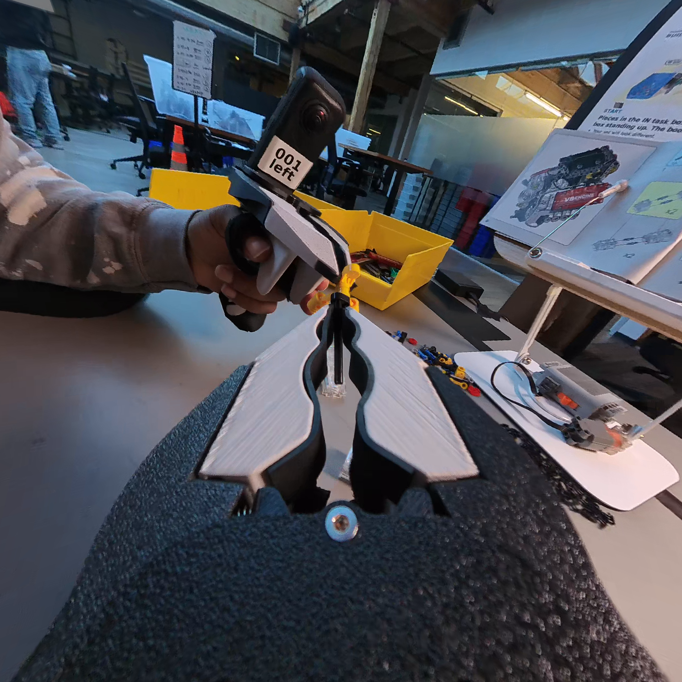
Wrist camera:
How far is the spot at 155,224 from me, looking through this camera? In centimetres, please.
25.3 cm
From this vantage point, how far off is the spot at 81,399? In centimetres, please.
21.6 cm
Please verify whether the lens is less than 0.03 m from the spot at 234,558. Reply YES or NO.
NO
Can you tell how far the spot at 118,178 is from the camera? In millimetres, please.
3202 mm
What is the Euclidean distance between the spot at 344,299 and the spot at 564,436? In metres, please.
0.320 m
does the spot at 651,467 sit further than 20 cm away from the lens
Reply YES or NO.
YES
